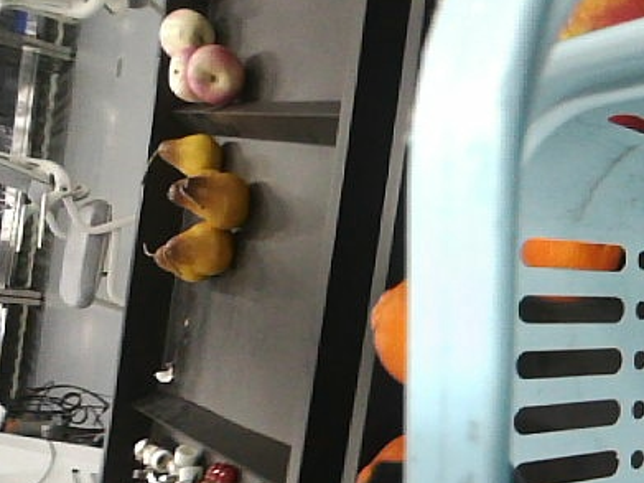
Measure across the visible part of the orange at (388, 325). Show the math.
Physical span ≈ 6.5 cm
Edges: (388, 289), (388, 373)
Span in pixels = 373 - 289 = 84 px
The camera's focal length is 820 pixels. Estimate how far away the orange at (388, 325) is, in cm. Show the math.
Distance = focal length * physical span / span in pixels = 820 * 6.5 / 84 = 63.5 cm
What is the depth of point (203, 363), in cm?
119.5
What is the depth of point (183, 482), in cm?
111.3
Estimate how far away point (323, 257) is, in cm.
75.8
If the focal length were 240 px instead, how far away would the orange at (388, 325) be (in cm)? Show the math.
Distance = focal length * physical span / span in pixels = 240 * 6.5 / 84 = 18.6 cm
